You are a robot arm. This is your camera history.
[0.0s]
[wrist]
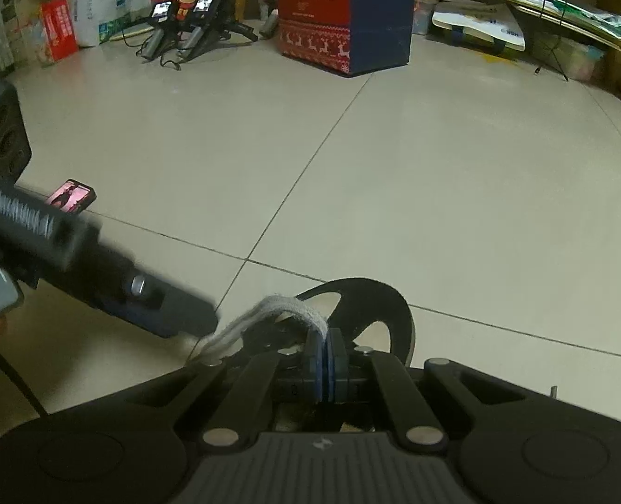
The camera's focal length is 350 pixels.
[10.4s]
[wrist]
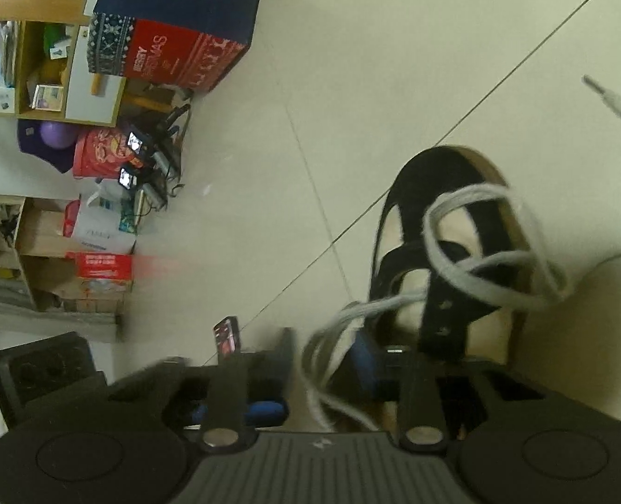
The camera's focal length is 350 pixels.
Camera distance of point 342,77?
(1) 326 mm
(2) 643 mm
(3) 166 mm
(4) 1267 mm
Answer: 1
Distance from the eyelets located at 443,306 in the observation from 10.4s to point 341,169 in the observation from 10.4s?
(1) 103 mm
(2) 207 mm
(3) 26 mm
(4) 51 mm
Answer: 2
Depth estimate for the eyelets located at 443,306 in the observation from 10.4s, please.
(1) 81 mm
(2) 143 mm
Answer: 2
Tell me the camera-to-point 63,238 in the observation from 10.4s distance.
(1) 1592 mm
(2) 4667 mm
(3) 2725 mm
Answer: 1
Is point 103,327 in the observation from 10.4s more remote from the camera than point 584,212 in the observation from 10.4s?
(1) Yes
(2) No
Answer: 1
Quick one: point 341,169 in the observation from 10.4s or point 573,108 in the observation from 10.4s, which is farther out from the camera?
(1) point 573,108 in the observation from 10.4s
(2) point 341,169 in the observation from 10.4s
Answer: 2
